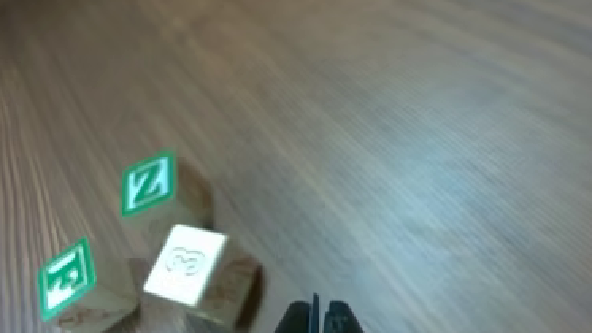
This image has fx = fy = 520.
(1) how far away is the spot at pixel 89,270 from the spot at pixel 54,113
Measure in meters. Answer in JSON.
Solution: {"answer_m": 0.183}
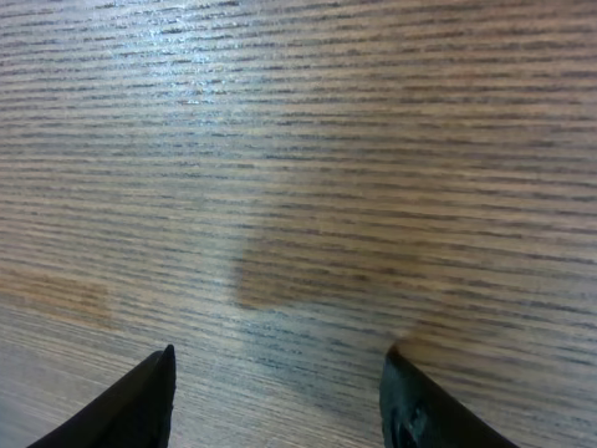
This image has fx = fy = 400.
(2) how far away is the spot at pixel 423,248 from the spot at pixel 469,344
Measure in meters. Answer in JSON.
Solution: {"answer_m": 0.024}
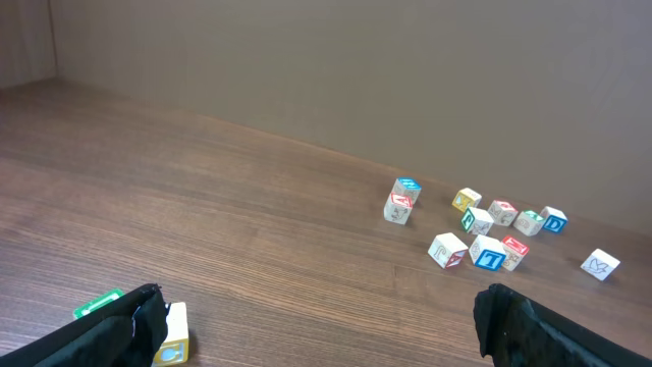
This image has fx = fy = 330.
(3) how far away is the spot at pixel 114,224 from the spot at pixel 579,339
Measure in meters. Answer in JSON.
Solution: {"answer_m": 0.373}
